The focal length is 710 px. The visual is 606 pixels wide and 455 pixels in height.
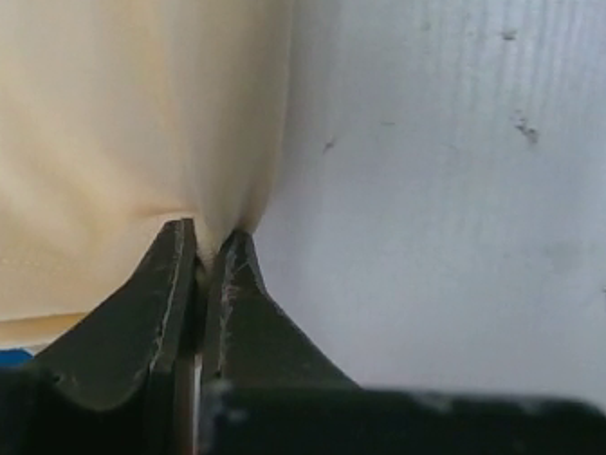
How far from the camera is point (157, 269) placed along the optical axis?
4.54 inches

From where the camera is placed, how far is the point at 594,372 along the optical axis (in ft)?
0.685

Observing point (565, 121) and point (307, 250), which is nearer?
point (565, 121)

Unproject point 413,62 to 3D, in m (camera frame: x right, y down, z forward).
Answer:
(0.027, -0.040, 0.172)

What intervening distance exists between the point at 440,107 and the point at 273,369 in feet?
0.373

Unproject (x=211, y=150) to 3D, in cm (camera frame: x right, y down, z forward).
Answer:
(-2.3, -1.9, 17.6)

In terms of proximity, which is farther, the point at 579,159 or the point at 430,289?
the point at 430,289

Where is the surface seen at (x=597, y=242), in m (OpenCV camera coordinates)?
(0.075, 0.003, 0.190)

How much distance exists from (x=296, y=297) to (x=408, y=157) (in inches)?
2.05

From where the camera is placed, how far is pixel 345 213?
192 millimetres

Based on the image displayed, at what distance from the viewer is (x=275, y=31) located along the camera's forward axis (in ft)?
0.554

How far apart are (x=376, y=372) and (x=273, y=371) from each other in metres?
0.141

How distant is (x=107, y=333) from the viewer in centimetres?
8.9

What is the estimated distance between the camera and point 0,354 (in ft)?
0.660

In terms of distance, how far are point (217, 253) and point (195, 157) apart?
57 mm

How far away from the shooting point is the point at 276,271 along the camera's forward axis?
7.96 inches

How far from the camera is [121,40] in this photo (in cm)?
16.9

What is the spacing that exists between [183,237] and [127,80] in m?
0.059

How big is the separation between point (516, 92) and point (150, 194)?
0.312 ft

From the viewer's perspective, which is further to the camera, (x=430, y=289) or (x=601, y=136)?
(x=430, y=289)

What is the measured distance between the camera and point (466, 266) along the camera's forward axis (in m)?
0.197
